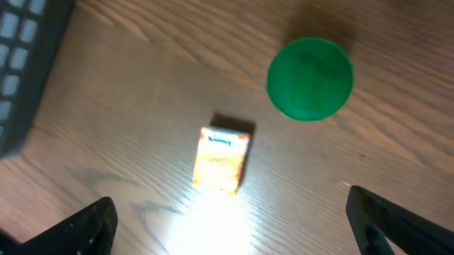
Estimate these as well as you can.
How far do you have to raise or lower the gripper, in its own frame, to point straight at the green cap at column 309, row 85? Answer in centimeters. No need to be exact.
For the arm to point straight at the green cap at column 309, row 85, its up/down shift in the tool frame is 3 centimeters up.
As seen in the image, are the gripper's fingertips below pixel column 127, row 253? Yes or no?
No.
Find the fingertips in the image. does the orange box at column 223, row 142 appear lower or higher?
In the image, the orange box at column 223, row 142 appears higher than the fingertips.
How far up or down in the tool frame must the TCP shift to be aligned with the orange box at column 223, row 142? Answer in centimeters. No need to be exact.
For the arm to point straight at the orange box at column 223, row 142, its up/down shift in the gripper's frame is 5 centimeters down.
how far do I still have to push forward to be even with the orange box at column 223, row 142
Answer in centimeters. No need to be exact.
In the pointing direction, the distance still to close between the jaws and the orange box at column 223, row 142 is 15 centimeters.
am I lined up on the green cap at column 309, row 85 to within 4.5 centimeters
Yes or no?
No.
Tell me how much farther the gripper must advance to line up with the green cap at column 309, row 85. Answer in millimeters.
Along the tool axis, the green cap at column 309, row 85 sits beyond the tool tip by 102 millimeters.
